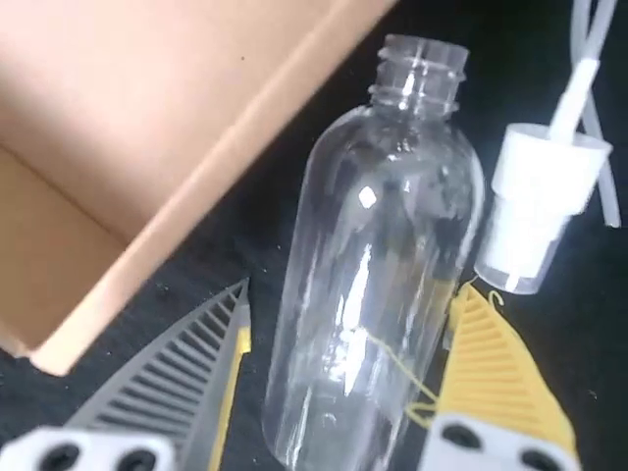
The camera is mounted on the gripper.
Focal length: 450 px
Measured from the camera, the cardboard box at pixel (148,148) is 5.5 in away.
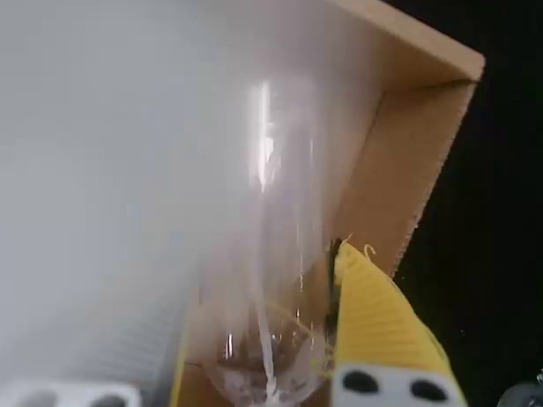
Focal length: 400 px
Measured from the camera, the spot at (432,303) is 7.8 in away.
